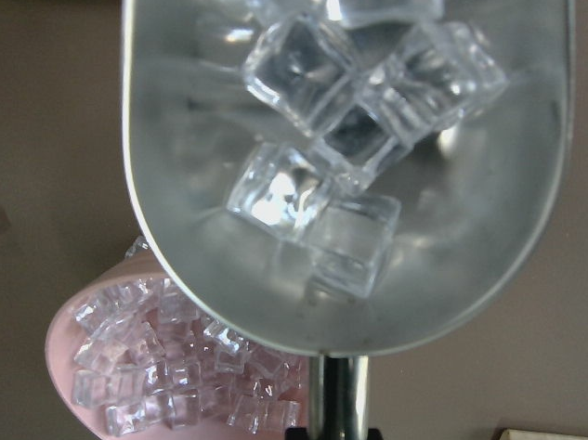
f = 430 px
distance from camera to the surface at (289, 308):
11.1 centimeters
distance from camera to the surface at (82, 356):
27.9 centimeters
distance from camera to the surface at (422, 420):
39.2 centimeters
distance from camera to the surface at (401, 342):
10.5 centimeters
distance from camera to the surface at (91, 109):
27.7 centimeters
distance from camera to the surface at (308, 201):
12.0 centimeters
